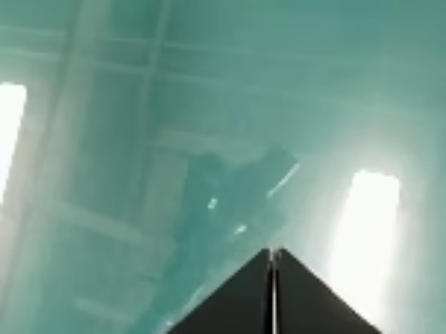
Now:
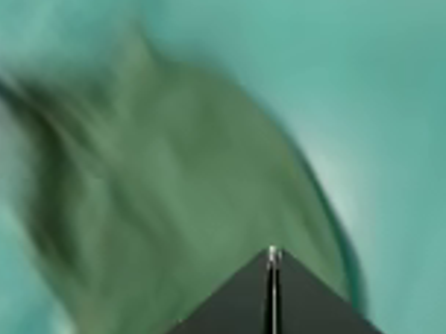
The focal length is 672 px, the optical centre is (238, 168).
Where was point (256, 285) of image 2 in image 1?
on the gripper
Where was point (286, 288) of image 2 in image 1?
on the gripper
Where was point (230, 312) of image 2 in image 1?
on the gripper
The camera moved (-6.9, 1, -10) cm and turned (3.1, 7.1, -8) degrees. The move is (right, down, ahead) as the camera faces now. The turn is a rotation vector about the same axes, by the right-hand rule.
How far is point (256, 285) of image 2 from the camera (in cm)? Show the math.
Same point in image 1: it moves with the camera, so can't triangulate
Depth ~ 14.3 cm
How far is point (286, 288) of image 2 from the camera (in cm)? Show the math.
Same point in image 1: it moves with the camera, so can't triangulate
Depth ~ 14.4 cm
